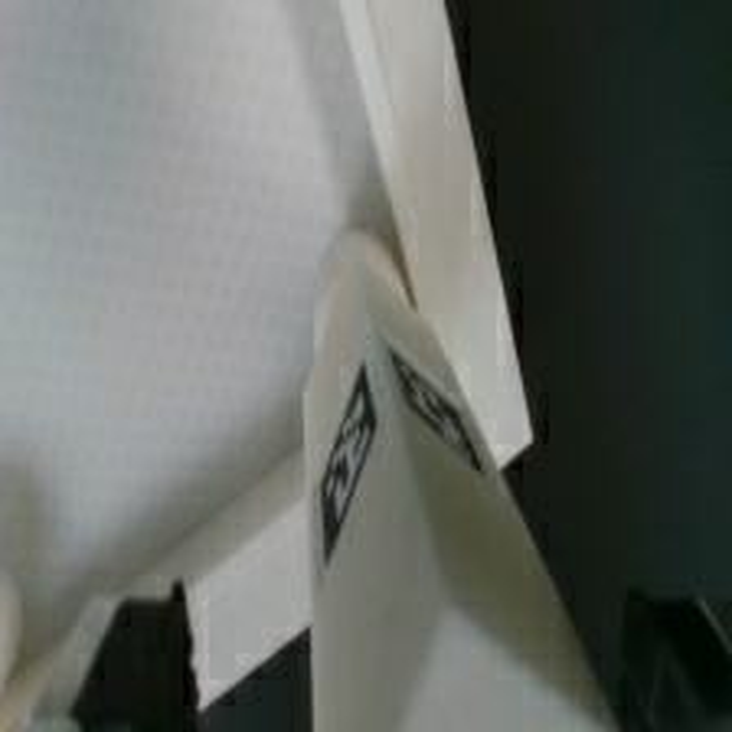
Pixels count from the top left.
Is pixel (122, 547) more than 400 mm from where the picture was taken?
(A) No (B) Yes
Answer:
A
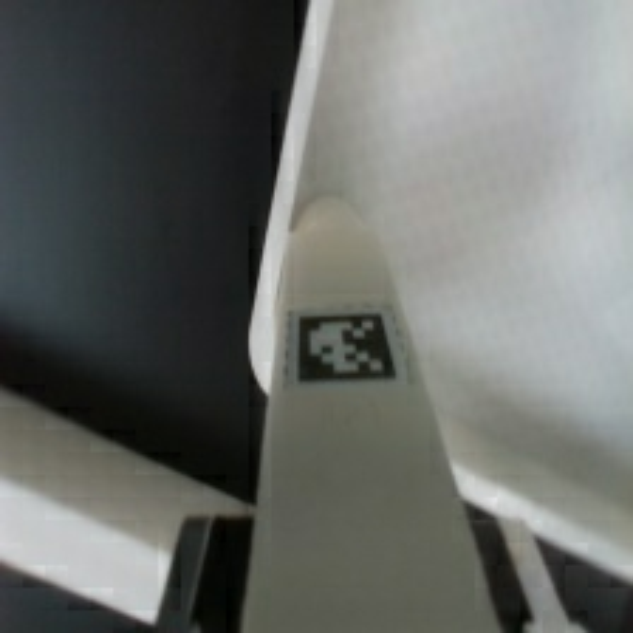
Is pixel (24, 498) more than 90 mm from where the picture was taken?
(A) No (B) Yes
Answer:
B
